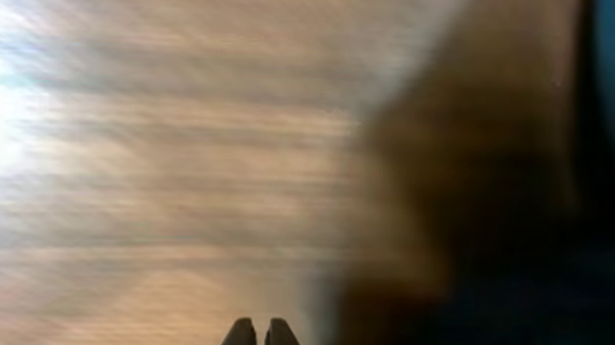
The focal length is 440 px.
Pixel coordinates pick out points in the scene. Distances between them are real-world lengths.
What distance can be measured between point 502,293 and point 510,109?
0.059 m

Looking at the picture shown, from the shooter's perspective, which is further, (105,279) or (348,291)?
(348,291)

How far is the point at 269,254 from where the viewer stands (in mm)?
134

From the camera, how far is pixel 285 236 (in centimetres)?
13.4

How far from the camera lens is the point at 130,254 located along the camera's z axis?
123mm

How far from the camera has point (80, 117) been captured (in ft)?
0.371

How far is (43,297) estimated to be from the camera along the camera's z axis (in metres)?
0.119

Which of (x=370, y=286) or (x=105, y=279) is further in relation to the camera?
(x=370, y=286)

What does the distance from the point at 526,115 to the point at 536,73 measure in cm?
1.3

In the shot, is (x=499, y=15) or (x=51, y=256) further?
(x=499, y=15)

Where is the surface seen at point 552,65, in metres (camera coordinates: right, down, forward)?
(0.077, -0.034, 0.147)

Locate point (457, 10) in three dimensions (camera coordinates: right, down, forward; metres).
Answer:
(0.044, -0.048, 0.135)

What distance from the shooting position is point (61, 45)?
0.358 ft

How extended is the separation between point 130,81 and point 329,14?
5.9 centimetres

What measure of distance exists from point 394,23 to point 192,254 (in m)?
0.090

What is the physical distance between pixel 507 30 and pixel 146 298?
0.449 ft

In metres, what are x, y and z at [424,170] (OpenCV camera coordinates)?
(0.036, -0.001, 0.142)

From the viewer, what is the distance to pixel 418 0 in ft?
0.432

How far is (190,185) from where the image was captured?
0.124m

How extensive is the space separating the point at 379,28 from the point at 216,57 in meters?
0.048

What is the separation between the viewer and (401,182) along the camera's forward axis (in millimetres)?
141
